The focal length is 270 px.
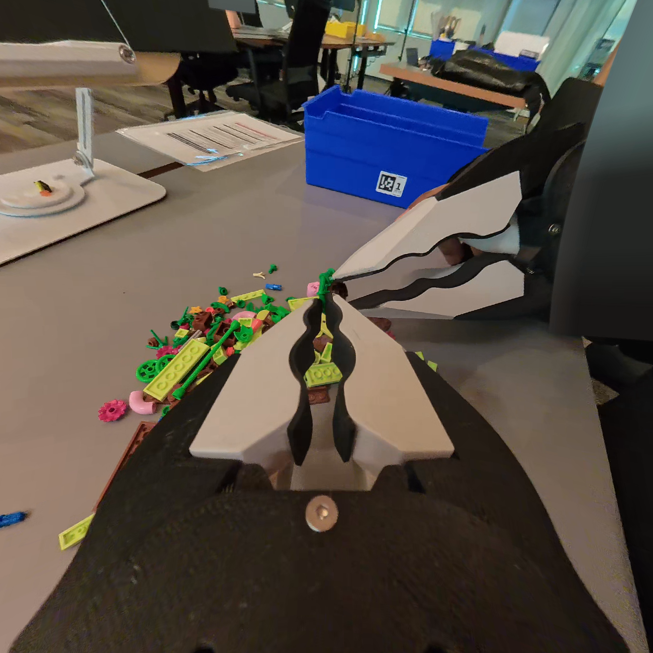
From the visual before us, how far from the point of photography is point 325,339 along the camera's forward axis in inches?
9.08

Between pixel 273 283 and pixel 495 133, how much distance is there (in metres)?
4.744

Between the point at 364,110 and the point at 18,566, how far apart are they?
66.7 cm

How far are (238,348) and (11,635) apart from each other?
0.536 ft

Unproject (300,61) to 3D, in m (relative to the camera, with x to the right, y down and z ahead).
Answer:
(-0.166, -1.716, 1.773)

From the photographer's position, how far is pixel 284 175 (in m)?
0.459

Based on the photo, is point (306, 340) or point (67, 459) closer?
point (306, 340)

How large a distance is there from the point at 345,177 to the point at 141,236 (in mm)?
293

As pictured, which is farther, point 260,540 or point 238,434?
point 238,434

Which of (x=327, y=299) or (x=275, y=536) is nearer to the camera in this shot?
(x=275, y=536)

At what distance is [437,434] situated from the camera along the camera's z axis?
0.068 metres

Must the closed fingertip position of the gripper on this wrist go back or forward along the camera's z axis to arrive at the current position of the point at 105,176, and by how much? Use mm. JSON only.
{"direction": "forward", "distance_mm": 215}

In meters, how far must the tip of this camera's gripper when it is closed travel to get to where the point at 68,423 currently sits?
0.180

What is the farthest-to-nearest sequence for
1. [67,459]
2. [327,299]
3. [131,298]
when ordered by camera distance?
[131,298]
[67,459]
[327,299]

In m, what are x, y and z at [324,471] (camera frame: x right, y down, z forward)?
(-0.001, 0.093, 0.175)

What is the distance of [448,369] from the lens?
0.791ft

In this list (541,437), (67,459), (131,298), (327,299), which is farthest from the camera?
(131,298)

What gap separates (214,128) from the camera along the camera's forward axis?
1.841 feet

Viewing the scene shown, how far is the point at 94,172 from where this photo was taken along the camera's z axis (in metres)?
0.356

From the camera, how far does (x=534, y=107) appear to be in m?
1.146

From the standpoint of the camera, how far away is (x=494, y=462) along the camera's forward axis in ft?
0.205

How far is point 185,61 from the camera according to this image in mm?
1920

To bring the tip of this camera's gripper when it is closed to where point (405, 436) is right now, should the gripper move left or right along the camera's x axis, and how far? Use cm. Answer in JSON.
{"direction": "right", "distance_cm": 1.9}

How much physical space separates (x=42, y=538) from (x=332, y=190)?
47.6 centimetres

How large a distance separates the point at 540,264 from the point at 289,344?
146mm

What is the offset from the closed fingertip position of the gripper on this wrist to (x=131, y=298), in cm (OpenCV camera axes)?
(-17.4, -1.1, 9.2)

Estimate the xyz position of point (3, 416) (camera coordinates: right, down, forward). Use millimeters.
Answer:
(-200, 56, 170)
